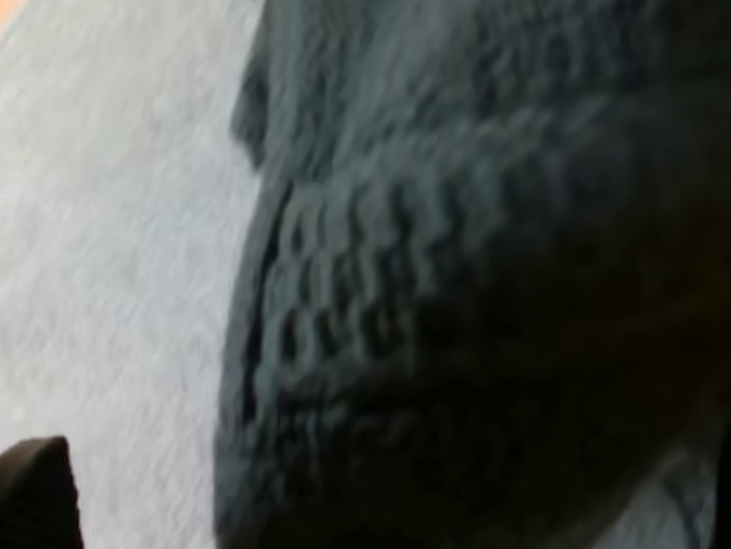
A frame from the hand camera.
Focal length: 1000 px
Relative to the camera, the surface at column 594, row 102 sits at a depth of 9 cm.
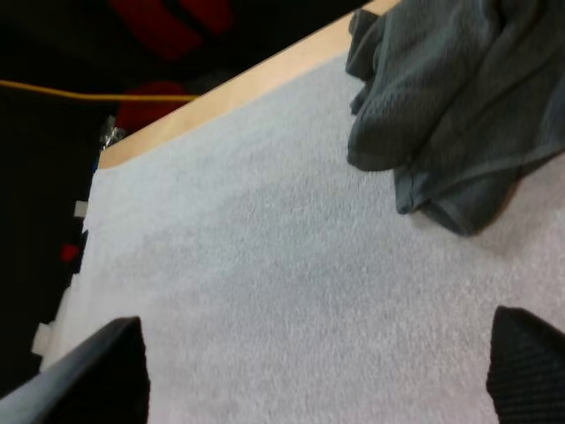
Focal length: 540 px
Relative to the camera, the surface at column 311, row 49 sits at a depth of 66 cm.
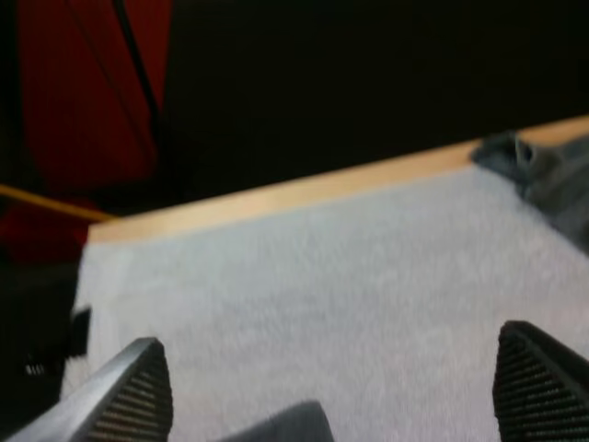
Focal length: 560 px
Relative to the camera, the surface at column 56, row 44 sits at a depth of 117 cm.
